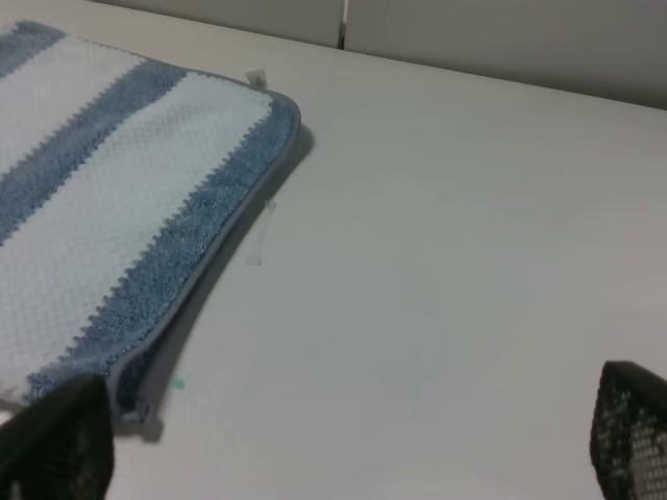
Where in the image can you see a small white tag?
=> (256, 76)
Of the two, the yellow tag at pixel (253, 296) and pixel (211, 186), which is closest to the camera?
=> I'd need a view that shows the yellow tag, and this one doesn't.
